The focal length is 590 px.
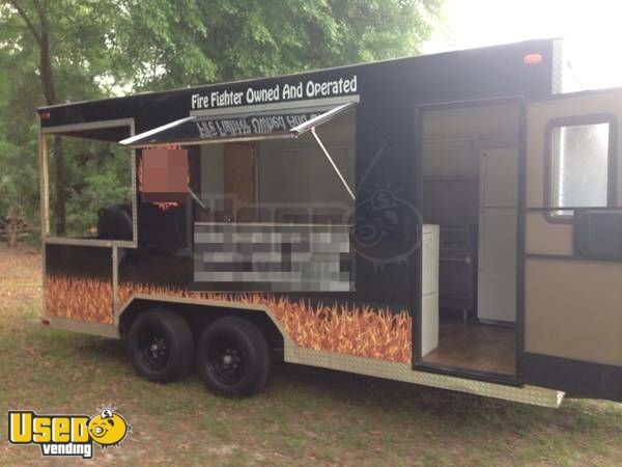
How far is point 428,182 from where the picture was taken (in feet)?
21.1

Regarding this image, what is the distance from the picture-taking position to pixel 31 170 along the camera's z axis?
17.4 meters

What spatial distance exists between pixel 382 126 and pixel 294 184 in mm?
2693

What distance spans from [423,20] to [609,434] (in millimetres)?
10298

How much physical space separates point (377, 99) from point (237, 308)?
210 centimetres

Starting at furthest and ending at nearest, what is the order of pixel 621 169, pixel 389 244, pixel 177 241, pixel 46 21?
pixel 46 21
pixel 177 241
pixel 389 244
pixel 621 169

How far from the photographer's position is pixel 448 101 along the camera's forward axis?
405 centimetres

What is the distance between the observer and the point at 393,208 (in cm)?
431

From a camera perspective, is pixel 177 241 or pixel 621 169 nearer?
pixel 621 169

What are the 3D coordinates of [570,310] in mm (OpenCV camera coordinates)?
(1585, 471, 3572)

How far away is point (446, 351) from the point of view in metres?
4.56

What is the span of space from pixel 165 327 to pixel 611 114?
154 inches

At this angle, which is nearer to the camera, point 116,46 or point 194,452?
point 194,452

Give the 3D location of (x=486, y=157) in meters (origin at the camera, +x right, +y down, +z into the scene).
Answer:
(1.71, -0.74, 5.68)

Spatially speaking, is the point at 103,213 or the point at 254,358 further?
the point at 103,213

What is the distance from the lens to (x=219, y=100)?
5113 millimetres

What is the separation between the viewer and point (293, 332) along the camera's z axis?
15.5 feet

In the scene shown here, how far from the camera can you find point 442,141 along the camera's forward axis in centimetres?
619

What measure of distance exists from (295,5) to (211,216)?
646 cm

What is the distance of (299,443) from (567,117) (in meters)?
2.82

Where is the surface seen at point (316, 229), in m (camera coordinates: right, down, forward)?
(0.05, -0.03, 4.69)

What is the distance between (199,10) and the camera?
10.2 m

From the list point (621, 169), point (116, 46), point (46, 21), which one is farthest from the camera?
point (46, 21)
